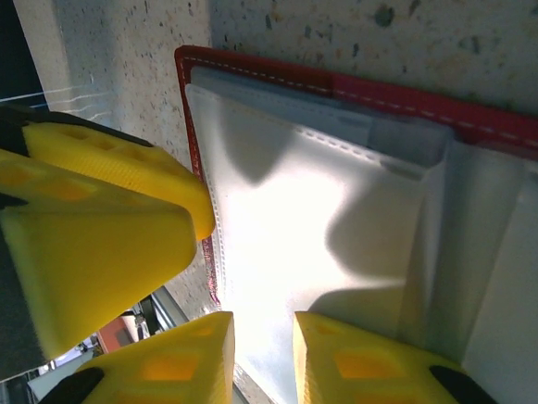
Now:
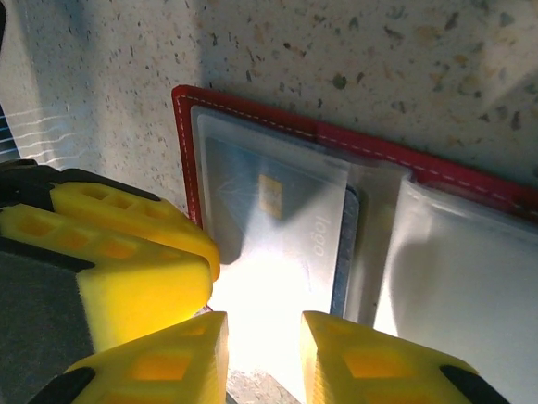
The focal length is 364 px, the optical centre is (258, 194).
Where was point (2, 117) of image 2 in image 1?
[40, 93]
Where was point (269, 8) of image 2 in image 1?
out of view
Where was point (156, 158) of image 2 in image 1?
[170, 131]
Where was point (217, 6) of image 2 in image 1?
out of view
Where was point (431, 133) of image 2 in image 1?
[520, 83]
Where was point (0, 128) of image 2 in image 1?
[39, 103]
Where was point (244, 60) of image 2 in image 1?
[264, 1]
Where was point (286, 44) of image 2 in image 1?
out of view
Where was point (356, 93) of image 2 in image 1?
[406, 30]
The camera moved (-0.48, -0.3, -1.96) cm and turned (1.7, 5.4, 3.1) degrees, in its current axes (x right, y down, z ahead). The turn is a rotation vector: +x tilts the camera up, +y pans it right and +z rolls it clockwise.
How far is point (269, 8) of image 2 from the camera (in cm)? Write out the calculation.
In image 1: out of view, so can't triangulate
Estimated depth ≈ 8.8 cm
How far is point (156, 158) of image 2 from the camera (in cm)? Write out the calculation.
In image 1: (170, 131)
Lens distortion: small
Without the rotation = (170, 131) rotated by (-1.7, -5.4, -3.1) degrees = (130, 146)
Shift in x = 130 - 156 = -26 px
Pixels from centre = 130 - 258 = -128 px
Depth = (focal length · move right - pixels from centre · move ahead) / shift = (364 · (-0.48) - (-128) · (-1.96)) / (-26) = (-174.72 - 250.88) / (-26) = -425.6 / (-26) = 16.4 cm
